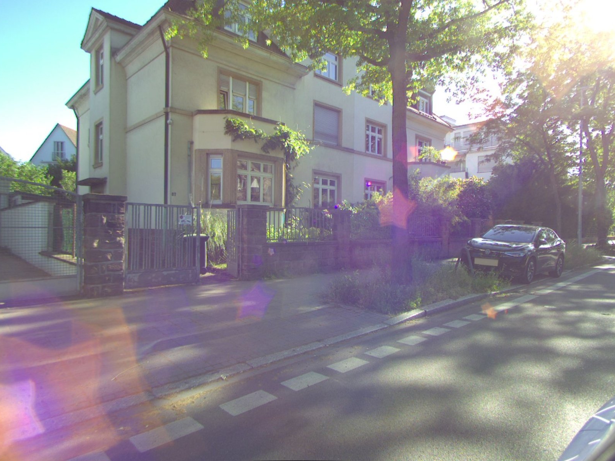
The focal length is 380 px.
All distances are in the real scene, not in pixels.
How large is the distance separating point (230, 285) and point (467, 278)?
5.85 meters

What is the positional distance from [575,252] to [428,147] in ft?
32.6

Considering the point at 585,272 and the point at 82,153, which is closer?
the point at 585,272

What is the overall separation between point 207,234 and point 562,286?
32.4 ft

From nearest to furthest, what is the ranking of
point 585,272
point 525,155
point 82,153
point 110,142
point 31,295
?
point 31,295, point 585,272, point 110,142, point 82,153, point 525,155

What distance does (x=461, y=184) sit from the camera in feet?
72.3

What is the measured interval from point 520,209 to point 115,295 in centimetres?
2723

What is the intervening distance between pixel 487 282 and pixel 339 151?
38.0 feet

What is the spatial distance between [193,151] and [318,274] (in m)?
6.70

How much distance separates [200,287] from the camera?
25.8 ft

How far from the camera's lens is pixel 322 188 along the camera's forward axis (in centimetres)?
2136

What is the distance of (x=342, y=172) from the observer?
63.2ft

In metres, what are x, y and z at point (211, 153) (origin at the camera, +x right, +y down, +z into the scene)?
(-3.39, -2.63, 13.36)

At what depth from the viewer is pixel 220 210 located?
13.3 meters

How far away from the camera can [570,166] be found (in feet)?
104

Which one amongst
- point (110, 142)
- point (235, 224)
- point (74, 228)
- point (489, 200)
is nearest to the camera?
point (74, 228)

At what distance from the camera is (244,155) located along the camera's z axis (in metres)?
13.8

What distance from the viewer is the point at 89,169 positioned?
690 inches

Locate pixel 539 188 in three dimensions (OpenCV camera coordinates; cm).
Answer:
(1555, -271, 2600)

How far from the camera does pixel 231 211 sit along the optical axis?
9.96 meters

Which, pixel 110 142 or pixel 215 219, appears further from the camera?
pixel 110 142

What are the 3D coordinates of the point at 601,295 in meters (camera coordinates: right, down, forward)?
(6.66, 1.41, 8.84)

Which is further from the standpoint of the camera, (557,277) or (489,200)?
(489,200)
